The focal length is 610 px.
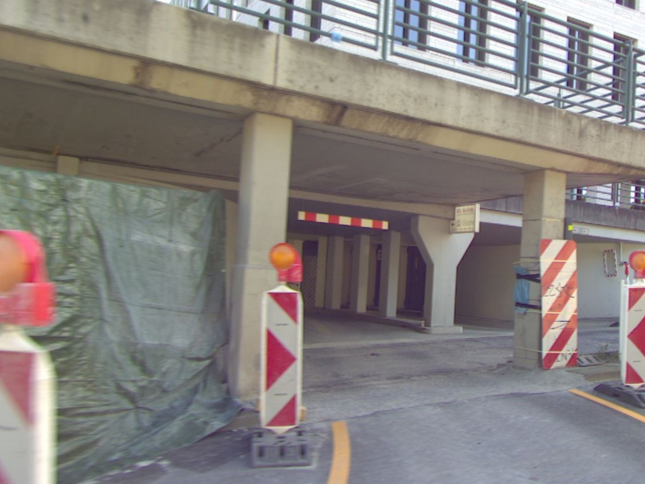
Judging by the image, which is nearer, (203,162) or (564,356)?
(564,356)

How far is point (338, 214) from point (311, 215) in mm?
585

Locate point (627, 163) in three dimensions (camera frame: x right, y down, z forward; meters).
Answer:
(4.13, -1.01, 7.97)

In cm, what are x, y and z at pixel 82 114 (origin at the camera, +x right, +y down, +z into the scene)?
(-278, -142, 740)

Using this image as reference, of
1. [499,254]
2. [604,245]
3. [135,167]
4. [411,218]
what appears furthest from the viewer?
[499,254]

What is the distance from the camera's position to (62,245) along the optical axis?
14.4 feet

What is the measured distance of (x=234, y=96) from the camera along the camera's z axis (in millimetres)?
5907

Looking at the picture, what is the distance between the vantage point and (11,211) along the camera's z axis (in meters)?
4.04

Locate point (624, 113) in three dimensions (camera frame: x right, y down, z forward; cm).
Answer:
(418, -170, 817)

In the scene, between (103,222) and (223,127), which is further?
(223,127)

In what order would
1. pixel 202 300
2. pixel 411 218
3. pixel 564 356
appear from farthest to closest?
pixel 411 218
pixel 564 356
pixel 202 300

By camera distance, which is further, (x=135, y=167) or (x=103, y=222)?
(x=135, y=167)

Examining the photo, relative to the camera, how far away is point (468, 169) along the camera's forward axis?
9.05 meters

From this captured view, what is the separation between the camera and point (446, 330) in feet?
41.1

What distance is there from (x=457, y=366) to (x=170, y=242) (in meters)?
4.89

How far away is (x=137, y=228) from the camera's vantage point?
512 cm

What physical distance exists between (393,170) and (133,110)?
396 cm

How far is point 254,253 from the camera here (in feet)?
19.8

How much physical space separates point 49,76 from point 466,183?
6725 millimetres

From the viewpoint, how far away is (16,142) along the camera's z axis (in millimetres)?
9232

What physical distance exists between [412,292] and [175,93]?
16.2 m

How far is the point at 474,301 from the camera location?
17704 mm

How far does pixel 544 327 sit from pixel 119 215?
17.3 ft
